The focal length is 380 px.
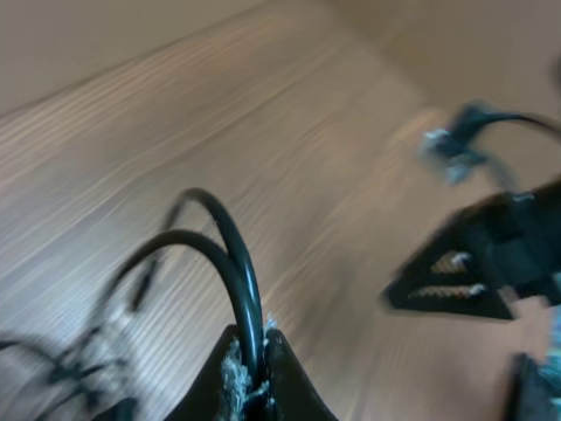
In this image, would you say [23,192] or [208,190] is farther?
[208,190]

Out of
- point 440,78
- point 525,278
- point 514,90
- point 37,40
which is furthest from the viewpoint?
point 440,78

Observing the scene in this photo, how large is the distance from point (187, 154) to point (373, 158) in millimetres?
346

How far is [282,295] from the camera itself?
1.605 feet

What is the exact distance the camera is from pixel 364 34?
2.927ft

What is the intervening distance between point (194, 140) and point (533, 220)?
42.3 cm

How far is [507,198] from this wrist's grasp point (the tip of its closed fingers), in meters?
0.222

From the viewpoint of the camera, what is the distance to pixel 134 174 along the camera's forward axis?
47.6cm

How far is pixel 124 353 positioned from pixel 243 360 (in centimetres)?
35.4

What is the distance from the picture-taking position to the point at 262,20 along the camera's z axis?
0.754m

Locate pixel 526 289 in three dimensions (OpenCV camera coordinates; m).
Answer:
(0.152, 0.049, 0.243)

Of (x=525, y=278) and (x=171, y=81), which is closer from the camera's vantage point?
(x=525, y=278)

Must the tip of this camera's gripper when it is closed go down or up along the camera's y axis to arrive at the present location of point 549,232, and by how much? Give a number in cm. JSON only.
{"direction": "up", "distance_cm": 2.1}

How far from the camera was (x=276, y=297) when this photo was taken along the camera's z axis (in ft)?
1.587

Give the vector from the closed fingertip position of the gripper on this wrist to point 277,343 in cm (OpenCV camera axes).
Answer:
(0.6, -0.6, -1.4)

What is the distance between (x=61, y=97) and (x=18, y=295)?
0.263 meters

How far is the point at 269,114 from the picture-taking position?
2.083 ft

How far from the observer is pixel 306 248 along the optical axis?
540 mm

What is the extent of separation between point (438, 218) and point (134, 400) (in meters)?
0.571

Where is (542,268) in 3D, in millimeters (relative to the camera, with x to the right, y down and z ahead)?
(156, 35, 233)

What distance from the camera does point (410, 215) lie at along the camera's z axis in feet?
2.195

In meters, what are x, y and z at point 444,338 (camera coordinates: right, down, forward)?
(0.243, 0.190, 0.573)

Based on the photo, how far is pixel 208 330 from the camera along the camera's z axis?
1.402 feet

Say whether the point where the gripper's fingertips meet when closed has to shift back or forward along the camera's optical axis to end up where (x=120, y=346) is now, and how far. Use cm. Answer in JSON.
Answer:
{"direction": "forward", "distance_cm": 28.5}

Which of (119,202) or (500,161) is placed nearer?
(119,202)

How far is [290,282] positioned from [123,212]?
22.9 centimetres

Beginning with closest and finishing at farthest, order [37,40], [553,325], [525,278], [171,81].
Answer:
1. [525,278]
2. [37,40]
3. [171,81]
4. [553,325]
